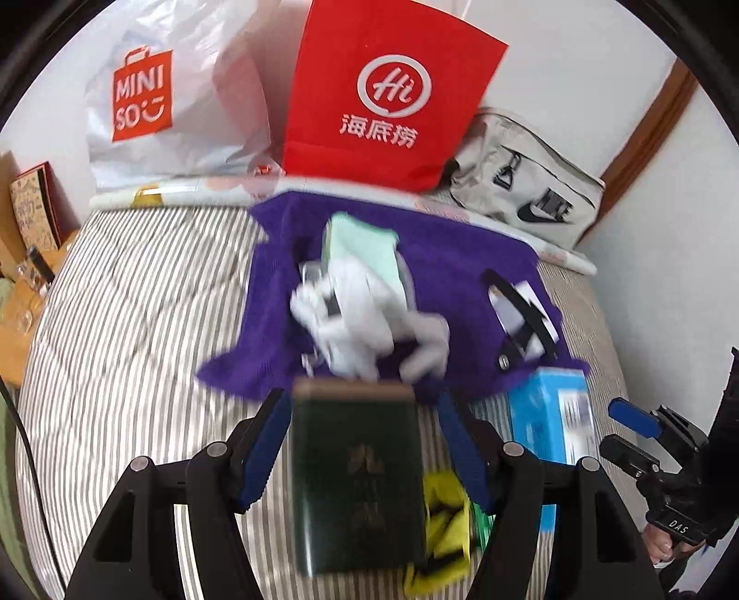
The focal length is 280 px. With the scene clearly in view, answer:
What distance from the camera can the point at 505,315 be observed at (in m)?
0.302

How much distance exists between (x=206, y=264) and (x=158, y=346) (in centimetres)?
9.5

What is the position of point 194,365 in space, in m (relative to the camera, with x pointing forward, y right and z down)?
(0.200, -0.139, 0.037)

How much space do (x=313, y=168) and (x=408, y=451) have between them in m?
0.351

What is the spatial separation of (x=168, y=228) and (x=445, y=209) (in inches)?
13.40

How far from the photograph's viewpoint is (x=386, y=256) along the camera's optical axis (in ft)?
0.850

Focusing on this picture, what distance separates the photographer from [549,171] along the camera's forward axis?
337 mm

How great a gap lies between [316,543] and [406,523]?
5.3 cm

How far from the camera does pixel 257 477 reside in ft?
0.240

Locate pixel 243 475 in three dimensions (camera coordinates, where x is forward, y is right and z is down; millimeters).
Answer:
(66, -34, 43)

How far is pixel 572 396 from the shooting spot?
0.222m

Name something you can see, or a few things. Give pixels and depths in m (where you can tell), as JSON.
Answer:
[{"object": "red paper bag", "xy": [388, 93], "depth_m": 0.248}, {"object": "white MINISO plastic bag", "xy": [153, 93]}, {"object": "dark green box", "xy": [355, 470], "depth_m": 0.143}, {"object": "yellow cloth", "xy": [443, 521], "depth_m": 0.173}, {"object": "striped cover", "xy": [138, 323], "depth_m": 0.198}, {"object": "purple fleece cloth", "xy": [439, 258], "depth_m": 0.336}]

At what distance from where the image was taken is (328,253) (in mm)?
242

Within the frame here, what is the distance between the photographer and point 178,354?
0.200 m

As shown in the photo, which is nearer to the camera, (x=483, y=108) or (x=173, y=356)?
(x=173, y=356)

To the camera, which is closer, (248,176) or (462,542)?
(462,542)

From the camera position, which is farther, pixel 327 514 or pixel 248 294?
pixel 248 294

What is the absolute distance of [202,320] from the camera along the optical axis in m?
0.221
